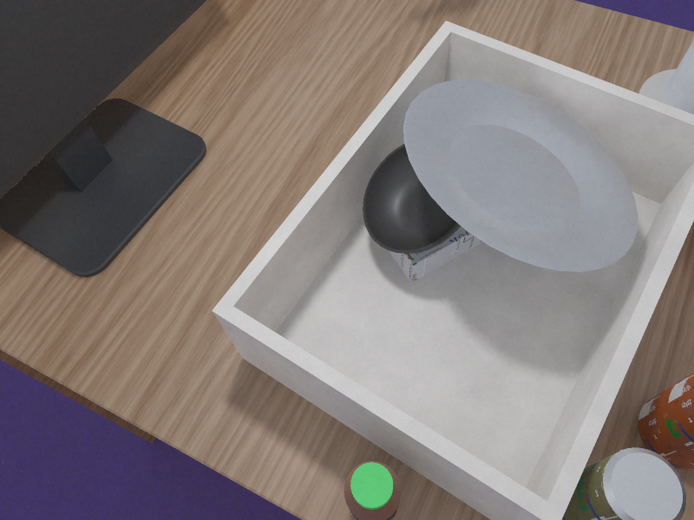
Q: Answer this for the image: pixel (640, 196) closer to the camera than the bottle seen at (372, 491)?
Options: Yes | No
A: No
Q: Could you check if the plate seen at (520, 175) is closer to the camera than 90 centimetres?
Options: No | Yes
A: Yes
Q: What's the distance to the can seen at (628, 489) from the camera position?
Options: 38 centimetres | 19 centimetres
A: 38 centimetres
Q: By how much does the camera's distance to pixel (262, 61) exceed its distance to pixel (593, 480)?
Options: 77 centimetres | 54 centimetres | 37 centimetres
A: 37 centimetres
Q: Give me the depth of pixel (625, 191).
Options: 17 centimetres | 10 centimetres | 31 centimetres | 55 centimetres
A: 55 centimetres
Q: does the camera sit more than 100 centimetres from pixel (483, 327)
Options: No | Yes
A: No
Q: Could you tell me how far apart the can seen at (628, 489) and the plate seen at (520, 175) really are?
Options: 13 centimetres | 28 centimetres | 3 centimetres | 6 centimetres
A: 28 centimetres
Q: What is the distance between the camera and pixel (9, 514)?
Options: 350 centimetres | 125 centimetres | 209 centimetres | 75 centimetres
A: 125 centimetres
